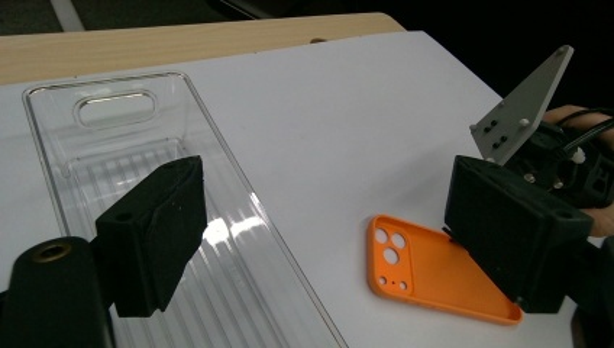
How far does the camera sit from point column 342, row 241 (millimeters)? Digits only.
278
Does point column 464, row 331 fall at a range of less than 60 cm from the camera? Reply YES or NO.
YES
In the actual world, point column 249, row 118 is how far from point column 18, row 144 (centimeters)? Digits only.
18.9
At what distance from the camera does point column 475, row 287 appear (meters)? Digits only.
0.294
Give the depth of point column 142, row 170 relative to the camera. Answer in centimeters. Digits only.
25.5
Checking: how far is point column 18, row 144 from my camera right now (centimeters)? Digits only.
23.8
